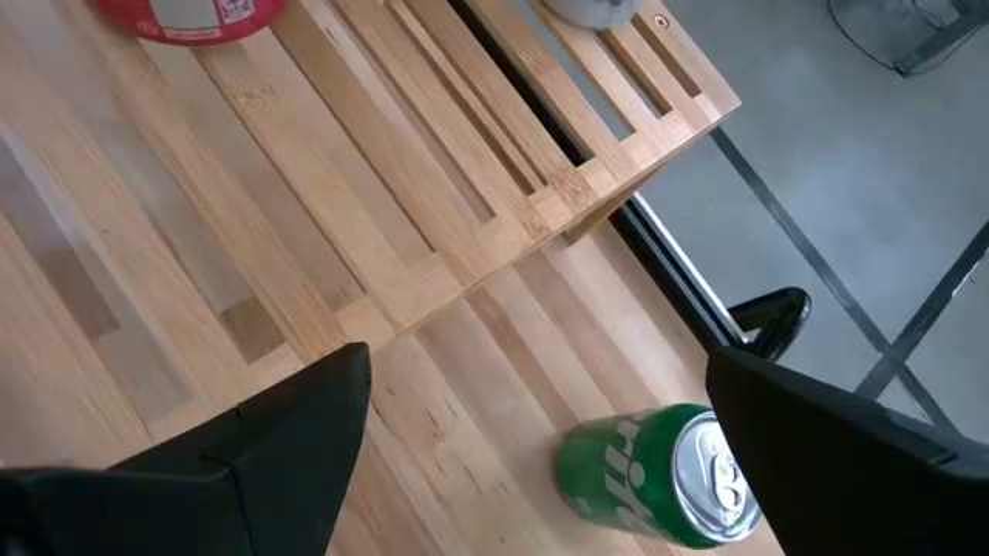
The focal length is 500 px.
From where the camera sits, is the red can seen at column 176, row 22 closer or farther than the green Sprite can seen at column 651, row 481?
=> closer
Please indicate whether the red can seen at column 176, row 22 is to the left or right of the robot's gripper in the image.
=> left
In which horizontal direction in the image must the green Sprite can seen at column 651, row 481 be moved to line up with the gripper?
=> left
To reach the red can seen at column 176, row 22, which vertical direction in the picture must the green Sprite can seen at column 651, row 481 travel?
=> up
